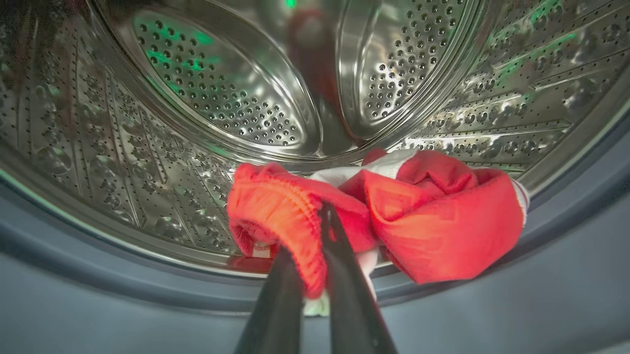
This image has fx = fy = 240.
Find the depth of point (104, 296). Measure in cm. 13.5
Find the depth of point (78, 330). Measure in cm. 11.6
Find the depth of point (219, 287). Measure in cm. 18.1
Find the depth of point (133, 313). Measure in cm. 14.1
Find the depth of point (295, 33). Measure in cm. 31.1
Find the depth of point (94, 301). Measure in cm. 12.9
